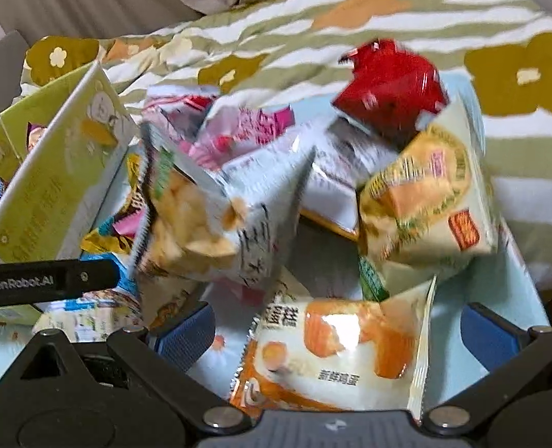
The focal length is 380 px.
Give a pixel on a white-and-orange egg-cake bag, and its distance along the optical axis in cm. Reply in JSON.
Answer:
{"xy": [339, 346], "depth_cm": 17.4}

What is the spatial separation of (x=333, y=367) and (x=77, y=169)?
1.164 ft

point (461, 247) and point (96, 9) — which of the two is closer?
point (461, 247)

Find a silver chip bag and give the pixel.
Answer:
(221, 212)

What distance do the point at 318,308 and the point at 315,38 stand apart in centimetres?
82.6

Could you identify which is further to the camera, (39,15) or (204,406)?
(39,15)

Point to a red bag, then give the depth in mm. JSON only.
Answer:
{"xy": [391, 88], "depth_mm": 263}

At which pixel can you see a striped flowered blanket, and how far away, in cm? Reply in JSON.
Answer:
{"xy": [535, 115], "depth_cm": 49.4}

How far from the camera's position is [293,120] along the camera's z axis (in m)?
0.38

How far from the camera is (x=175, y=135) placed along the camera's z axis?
0.35 metres

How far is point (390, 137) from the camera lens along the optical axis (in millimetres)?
273

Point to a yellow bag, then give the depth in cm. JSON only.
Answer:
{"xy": [426, 202], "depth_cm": 18.5}

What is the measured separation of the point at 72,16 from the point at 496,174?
175.4 cm

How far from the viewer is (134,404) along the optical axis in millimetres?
59

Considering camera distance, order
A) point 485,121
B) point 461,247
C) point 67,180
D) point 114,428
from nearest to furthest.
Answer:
1. point 114,428
2. point 461,247
3. point 67,180
4. point 485,121

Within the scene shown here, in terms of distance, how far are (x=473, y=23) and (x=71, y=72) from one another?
2.643 ft

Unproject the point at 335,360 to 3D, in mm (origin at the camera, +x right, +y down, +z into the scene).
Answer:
(27, 65, 172)

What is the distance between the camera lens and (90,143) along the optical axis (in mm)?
410

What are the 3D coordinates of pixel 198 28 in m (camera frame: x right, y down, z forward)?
(-0.277, -0.644, 1.143)

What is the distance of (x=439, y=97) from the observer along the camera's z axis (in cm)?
26.7

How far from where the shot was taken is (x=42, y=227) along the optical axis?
13.06 inches

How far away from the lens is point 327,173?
0.23 m
